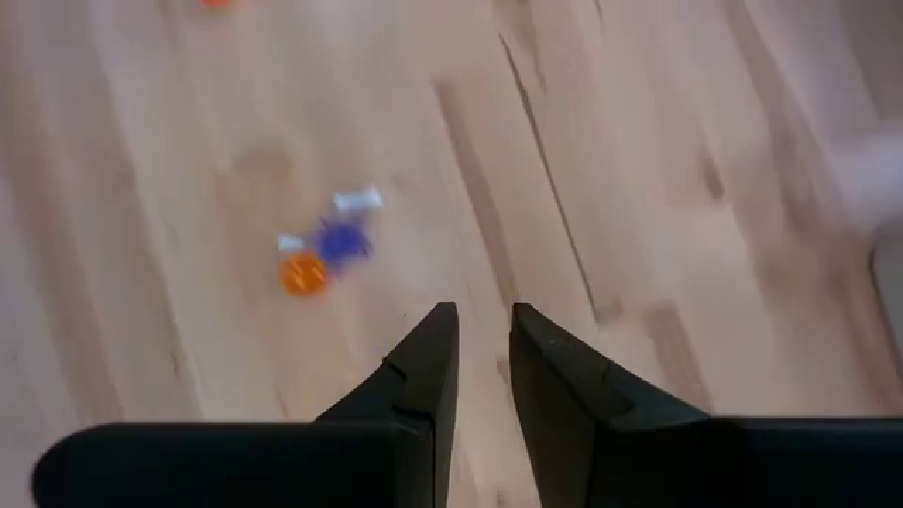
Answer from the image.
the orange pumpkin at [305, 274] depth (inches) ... 9.6
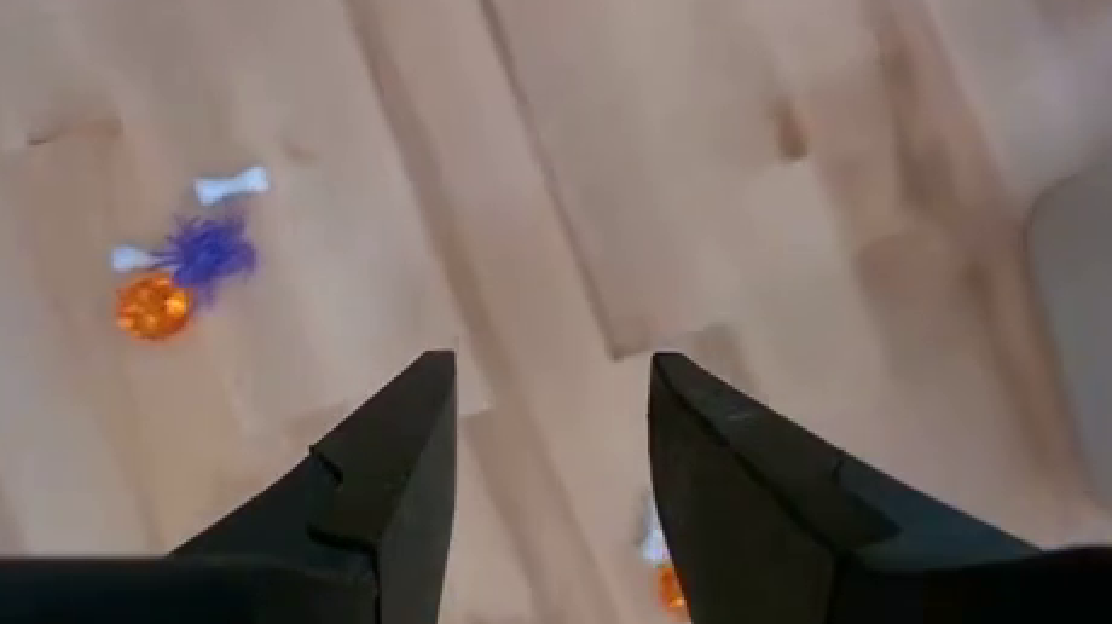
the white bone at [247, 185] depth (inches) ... 10.7
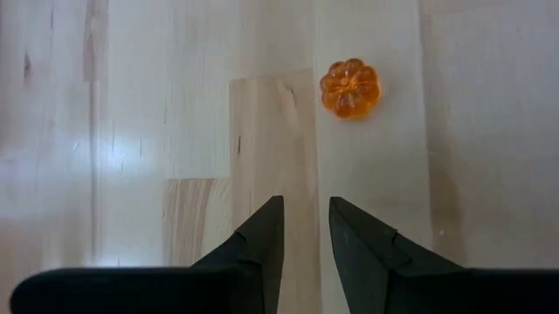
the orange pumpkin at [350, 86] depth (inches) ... 4.3
